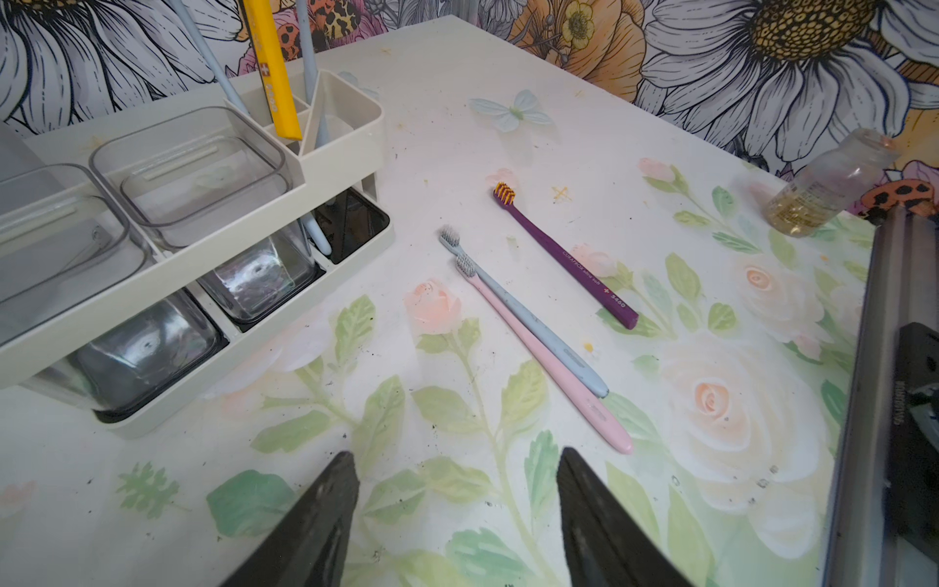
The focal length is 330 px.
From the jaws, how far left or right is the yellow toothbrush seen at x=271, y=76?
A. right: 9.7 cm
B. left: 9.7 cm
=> B
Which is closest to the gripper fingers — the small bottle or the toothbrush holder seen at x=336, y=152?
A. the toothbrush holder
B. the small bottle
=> A
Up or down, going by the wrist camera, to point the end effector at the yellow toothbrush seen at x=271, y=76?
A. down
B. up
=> B
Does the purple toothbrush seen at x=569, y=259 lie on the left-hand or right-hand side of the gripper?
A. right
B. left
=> A
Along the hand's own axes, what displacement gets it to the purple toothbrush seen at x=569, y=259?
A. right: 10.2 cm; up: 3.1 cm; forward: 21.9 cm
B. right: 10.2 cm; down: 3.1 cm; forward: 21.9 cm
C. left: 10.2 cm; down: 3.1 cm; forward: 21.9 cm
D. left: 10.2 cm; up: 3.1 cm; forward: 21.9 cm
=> B
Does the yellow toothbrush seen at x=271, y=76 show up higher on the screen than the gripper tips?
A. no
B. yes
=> B
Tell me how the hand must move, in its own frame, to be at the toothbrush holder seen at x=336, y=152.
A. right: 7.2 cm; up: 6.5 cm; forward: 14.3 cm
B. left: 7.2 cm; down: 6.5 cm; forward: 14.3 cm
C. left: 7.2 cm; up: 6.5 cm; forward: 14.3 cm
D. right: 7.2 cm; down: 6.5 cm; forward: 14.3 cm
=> C
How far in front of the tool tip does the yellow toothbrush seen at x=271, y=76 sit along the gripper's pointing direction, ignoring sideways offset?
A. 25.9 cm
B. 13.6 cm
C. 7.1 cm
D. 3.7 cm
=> B
